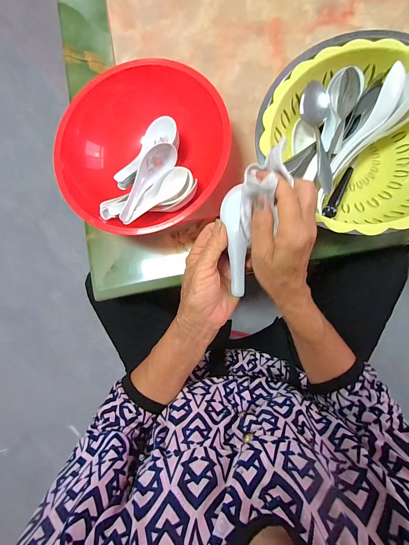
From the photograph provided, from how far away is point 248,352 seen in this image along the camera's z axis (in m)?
0.442

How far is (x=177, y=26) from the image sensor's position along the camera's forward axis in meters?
0.477

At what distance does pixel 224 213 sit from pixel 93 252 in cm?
26.5

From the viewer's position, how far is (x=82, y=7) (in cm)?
50.8

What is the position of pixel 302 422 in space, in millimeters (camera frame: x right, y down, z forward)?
(102, 156, 270)

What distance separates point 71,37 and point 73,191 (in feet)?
1.119

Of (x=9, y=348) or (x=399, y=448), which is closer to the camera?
(x=399, y=448)

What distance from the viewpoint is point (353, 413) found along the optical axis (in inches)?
11.50

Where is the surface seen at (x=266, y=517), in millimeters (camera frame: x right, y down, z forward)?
(41, 161, 169)

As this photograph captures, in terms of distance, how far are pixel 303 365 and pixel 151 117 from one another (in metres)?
0.409

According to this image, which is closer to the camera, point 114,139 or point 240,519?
point 240,519

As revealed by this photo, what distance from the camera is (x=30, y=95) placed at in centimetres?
111.2

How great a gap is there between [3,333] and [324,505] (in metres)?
1.253

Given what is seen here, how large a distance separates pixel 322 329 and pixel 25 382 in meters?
1.254

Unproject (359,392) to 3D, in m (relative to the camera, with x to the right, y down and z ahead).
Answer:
(0.176, 0.137, 0.295)

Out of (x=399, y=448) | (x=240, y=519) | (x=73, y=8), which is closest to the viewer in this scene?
(x=240, y=519)

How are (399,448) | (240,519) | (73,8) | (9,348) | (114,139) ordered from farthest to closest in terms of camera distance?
(9,348) → (73,8) → (114,139) → (399,448) → (240,519)

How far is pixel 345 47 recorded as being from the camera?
13.70 inches

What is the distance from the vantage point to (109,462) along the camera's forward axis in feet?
0.804

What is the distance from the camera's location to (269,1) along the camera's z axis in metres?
0.452

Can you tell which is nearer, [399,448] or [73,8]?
[399,448]

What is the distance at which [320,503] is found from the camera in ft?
0.624

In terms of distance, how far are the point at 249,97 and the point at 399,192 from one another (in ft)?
0.886
